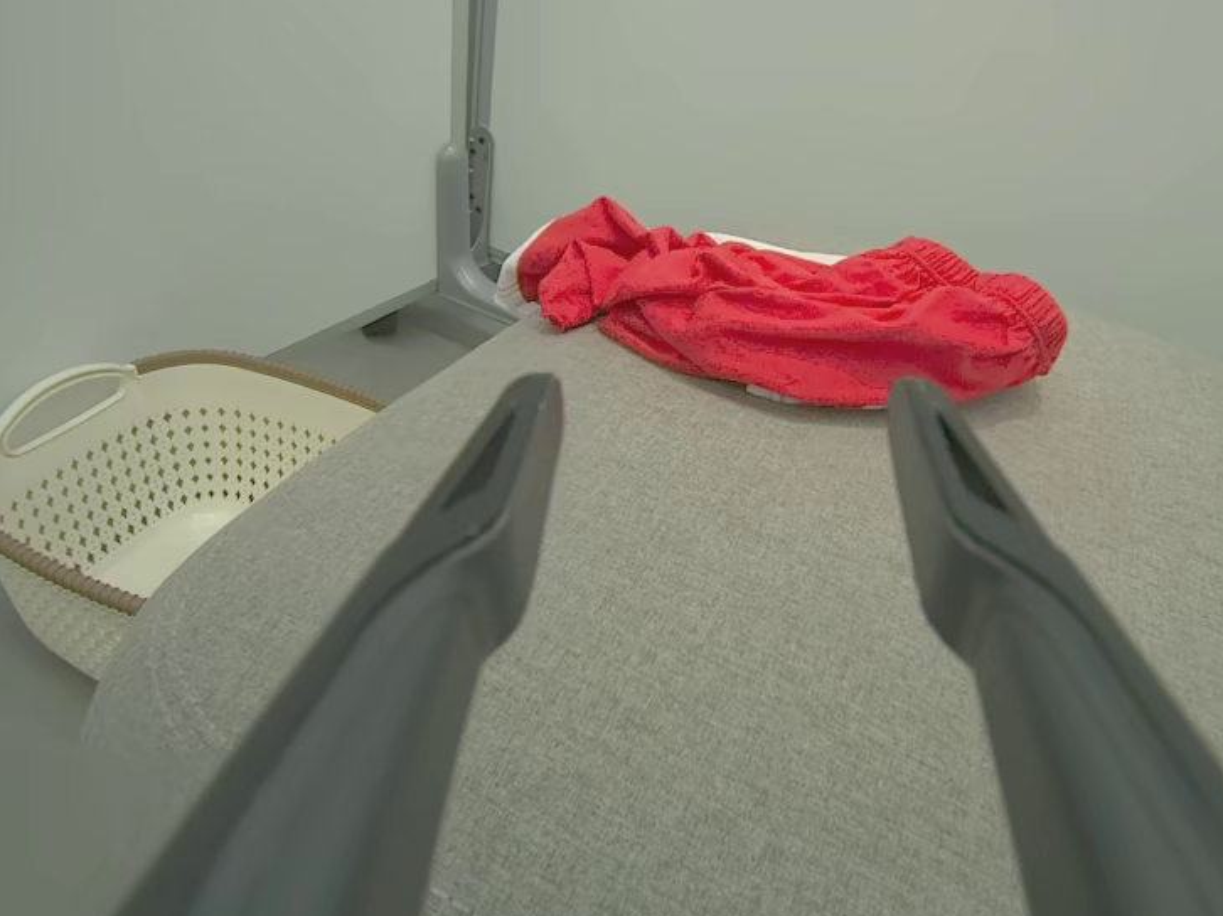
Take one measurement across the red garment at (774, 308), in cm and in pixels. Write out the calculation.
Real span: about 28.1 cm
Opposite edges: (517, 275), (1061, 346)
Span in the image = sqrt((1061 - 517)^2 + (346 - 275)^2) = 549 px
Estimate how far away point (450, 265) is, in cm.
99.4
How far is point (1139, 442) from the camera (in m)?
0.381
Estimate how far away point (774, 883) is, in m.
0.208
